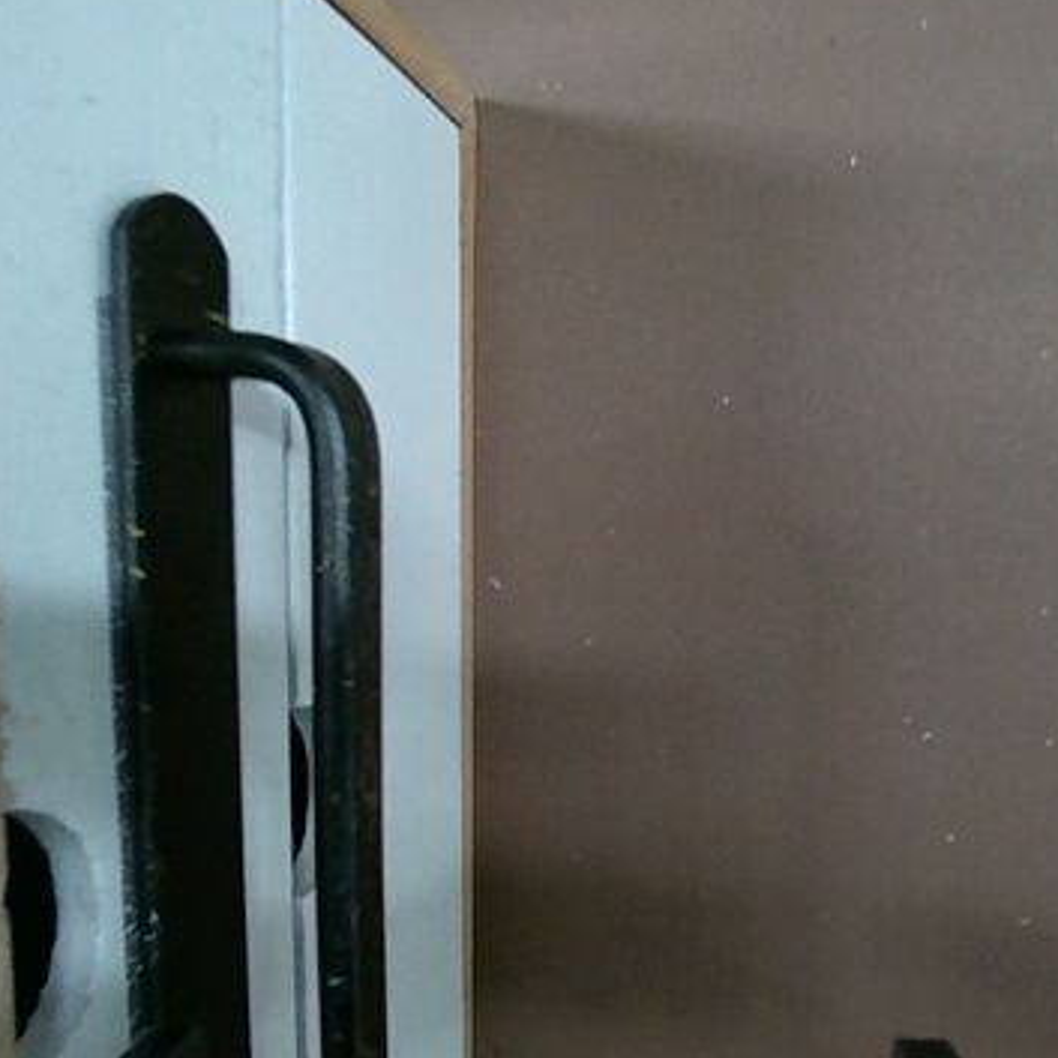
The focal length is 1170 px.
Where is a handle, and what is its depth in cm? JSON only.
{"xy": [172, 265], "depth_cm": 17.7}
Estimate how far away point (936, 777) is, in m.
0.32
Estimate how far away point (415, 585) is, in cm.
29.7
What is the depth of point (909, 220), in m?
0.30
